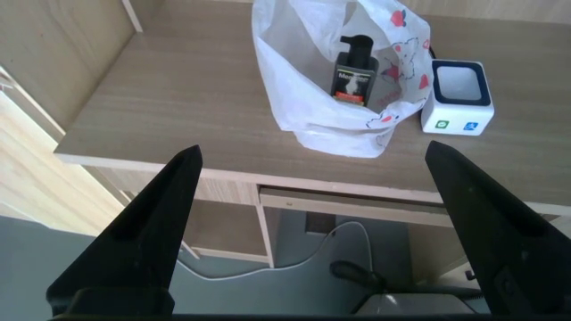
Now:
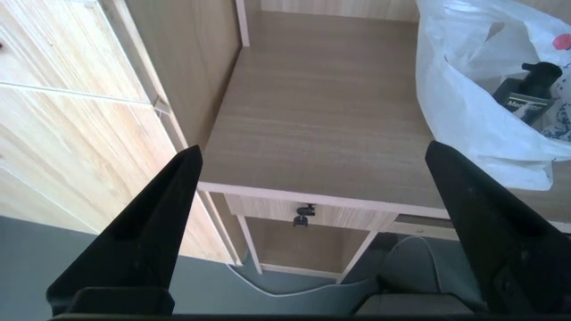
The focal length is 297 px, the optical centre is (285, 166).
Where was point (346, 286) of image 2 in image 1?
[281, 270]
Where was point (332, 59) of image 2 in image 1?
[219, 42]
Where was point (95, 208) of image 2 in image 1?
[13, 192]
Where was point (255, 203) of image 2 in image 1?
[129, 176]
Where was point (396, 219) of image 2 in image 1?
[260, 191]
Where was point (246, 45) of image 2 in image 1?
[139, 30]
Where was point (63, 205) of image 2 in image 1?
out of view
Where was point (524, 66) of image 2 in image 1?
[342, 39]
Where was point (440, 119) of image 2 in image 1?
[269, 90]
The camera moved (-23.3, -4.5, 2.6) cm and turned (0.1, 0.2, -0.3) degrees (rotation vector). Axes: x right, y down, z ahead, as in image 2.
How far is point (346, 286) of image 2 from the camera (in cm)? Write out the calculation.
Same point in image 1: (281, 270)
Lens distortion: small
With the camera's turn undone = (281, 270) rotated by (-0.1, -0.2, 0.3) degrees = (279, 271)
Disparity in x = 279 − 346 = -67 px
Pixels from centre = 279 − 285 = -6 px
Depth = (focal length × move right − pixels from centre × move ahead) / disparity = (297 × (-23.3) − (-6) × 2.6) / (-67) = (-6920.1 − (-15.6)) / (-67) = -6904.5 / (-67) = 103.1 cm
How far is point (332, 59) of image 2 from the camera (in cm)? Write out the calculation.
Same point in image 1: (219, 42)
Lens distortion: small
With the camera's turn undone = (219, 42) rotated by (-0.1, -0.2, 0.3) degrees = (219, 42)
Disparity in x = 219 − 332 = -113 px
Pixels from centre = 219 − 285 = -66 px
Depth = (focal length × move right − pixels from centre × move ahead) / disparity = (297 × (-23.3) − (-66) × 2.6) / (-113) = (-6920.1 − (-171.6)) / (-113) = -6748.5 / (-113) = 59.7 cm
